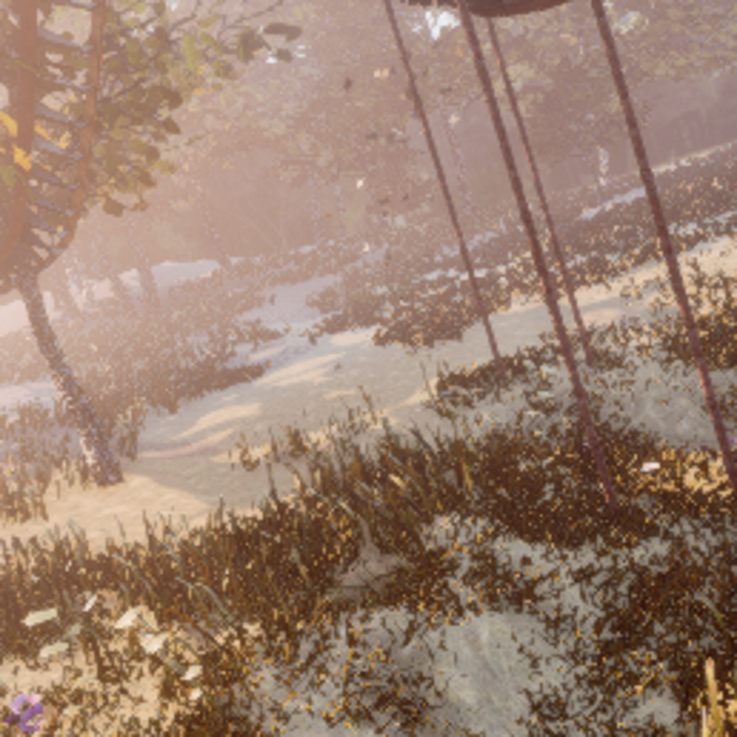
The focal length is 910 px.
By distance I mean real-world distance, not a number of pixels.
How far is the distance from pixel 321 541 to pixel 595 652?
497 centimetres

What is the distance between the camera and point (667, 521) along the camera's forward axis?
17.2 metres

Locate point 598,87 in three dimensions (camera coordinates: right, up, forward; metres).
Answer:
(13.36, 17.39, 59.48)

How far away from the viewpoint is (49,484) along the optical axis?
83.0ft

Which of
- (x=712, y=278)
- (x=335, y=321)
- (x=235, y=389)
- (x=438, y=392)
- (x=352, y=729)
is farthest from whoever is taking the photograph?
(x=335, y=321)

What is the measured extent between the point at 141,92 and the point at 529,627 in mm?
15310

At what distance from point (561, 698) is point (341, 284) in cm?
5113

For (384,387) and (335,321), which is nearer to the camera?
(384,387)

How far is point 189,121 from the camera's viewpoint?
242ft

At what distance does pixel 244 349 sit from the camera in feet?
153

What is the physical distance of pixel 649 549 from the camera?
16074 mm

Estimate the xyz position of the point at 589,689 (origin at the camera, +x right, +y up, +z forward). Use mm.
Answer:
(2706, -4163, 12920)

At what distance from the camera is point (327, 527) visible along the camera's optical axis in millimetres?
15949

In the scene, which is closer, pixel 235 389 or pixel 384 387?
pixel 384 387

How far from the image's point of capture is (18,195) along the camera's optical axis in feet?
65.5

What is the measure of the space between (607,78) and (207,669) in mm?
54376

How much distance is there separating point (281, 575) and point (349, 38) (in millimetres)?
66723

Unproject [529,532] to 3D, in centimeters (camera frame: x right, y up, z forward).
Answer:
(248, -269, 1616)

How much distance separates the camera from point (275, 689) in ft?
38.3

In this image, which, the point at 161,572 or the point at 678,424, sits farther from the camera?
the point at 678,424

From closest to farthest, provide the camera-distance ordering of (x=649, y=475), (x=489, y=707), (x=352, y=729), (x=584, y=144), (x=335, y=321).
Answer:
(x=352, y=729) → (x=489, y=707) → (x=649, y=475) → (x=335, y=321) → (x=584, y=144)

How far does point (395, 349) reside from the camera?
3417 centimetres

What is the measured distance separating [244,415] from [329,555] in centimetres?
1501
